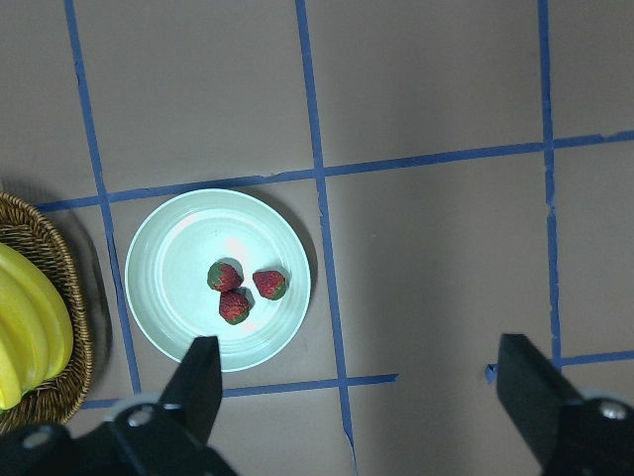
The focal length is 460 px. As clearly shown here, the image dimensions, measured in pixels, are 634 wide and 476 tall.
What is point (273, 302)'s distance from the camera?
0.505m

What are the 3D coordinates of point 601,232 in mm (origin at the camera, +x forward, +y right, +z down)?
(490, 294, -4)

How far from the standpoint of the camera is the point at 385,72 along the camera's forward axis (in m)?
0.474

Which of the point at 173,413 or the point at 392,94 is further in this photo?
the point at 392,94

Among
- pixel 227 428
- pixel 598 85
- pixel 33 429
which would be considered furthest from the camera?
pixel 227 428

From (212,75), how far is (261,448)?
0.420 metres

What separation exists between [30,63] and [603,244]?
0.637m

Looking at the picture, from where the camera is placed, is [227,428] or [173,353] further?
[227,428]

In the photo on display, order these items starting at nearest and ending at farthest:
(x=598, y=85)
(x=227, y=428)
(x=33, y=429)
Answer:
1. (x=33, y=429)
2. (x=598, y=85)
3. (x=227, y=428)

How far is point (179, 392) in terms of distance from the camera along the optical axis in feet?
0.369

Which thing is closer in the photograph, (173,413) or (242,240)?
(173,413)

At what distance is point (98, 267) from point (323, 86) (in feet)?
1.036

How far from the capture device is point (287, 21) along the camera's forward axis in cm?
47.0

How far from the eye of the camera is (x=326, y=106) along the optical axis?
48.1cm

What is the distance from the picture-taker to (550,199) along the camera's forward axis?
486mm

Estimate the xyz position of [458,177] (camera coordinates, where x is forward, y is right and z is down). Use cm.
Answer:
(48.6, 14.0, -6.2)

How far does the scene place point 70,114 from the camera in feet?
1.615

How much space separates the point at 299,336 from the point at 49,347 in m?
0.262

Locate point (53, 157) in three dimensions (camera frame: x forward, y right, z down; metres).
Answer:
(0.500, -0.293, -0.085)

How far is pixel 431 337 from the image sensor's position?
512 millimetres

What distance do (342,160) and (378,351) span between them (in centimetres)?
21.5

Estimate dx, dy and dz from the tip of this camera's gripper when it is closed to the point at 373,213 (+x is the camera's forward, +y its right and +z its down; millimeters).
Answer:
(336, 41, -62)

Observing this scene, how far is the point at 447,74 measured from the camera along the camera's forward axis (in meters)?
0.472

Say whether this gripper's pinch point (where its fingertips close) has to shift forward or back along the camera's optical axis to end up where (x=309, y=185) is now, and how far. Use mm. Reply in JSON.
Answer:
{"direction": "forward", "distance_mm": 335}

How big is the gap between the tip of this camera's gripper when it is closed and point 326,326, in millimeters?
362

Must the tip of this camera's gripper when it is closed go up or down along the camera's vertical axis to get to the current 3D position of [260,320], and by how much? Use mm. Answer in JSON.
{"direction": "down", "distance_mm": 54}
